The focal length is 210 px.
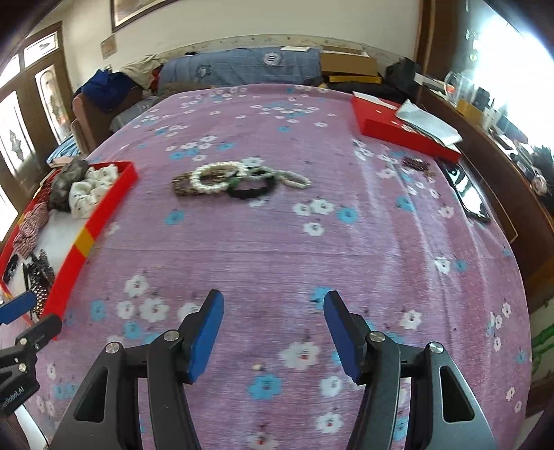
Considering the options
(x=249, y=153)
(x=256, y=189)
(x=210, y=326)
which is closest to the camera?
(x=210, y=326)

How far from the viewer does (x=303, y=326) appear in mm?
149

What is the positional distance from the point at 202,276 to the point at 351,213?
0.534 feet

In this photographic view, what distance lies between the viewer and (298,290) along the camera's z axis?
6.58 inches

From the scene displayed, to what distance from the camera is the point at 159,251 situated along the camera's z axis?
0.188m

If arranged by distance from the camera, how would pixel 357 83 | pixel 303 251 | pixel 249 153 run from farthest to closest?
pixel 357 83, pixel 249 153, pixel 303 251

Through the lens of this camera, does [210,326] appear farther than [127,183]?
No

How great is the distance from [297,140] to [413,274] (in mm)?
257

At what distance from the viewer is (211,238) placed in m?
0.197

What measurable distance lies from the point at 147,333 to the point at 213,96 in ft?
1.957

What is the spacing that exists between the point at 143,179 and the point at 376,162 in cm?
34.5

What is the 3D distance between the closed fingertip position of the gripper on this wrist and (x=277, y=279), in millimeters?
44

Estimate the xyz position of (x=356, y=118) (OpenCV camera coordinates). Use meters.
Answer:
(0.183, -0.266, 0.389)

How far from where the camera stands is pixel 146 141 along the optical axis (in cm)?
33.8

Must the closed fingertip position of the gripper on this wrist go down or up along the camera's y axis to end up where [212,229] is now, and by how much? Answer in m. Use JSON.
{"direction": "up", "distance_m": 0.046}

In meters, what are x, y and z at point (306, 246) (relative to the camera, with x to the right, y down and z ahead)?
(0.030, 0.007, 0.192)

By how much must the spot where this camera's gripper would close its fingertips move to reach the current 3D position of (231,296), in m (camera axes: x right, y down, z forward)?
(-0.035, 0.009, 0.034)

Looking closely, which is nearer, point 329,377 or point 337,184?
point 329,377

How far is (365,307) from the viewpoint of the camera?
15.6 centimetres

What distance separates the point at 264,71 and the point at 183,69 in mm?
734

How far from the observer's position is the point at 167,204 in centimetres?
22.7

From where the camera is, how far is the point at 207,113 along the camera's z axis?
1.319 feet

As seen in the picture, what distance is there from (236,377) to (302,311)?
7.1 cm

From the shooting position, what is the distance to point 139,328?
14.1 cm

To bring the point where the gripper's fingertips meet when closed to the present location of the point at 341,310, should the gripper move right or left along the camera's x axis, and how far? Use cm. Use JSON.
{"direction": "right", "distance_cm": 3.2}

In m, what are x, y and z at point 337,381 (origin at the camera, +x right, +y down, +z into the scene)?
(0.046, 0.102, 0.122)

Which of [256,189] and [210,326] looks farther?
[256,189]
